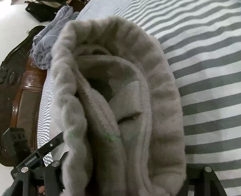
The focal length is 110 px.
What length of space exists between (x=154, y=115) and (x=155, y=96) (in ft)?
0.052

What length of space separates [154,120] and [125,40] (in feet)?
0.256

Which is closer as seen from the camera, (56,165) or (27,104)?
(56,165)

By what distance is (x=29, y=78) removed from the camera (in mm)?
1151

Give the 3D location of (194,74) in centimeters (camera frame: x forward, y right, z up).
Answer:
(8.3, 6.4, 2.2)

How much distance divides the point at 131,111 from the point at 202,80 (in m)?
0.066

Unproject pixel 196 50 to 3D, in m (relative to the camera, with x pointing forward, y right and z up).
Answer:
(0.083, 0.071, 0.046)

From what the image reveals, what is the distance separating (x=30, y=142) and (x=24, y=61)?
1.114 meters

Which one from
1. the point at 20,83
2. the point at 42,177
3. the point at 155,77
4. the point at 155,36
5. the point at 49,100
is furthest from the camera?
the point at 20,83

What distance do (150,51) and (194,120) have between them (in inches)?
2.77

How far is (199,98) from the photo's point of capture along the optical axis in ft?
0.252

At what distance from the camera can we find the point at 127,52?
0.106 m

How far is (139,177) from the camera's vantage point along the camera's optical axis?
0.187ft

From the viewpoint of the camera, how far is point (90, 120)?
0.068 meters

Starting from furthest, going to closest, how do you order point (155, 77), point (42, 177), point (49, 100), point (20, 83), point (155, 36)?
point (20, 83), point (49, 100), point (155, 36), point (155, 77), point (42, 177)

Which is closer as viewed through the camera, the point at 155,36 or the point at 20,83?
the point at 155,36

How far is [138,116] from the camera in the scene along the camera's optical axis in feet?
0.271

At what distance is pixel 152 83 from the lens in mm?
94

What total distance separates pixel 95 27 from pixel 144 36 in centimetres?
4.7

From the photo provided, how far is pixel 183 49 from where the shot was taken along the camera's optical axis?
0.094 meters

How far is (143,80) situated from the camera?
9.3 cm

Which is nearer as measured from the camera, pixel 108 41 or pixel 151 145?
pixel 151 145

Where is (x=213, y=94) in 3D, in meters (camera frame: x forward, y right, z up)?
(0.068, 0.073, 0.005)
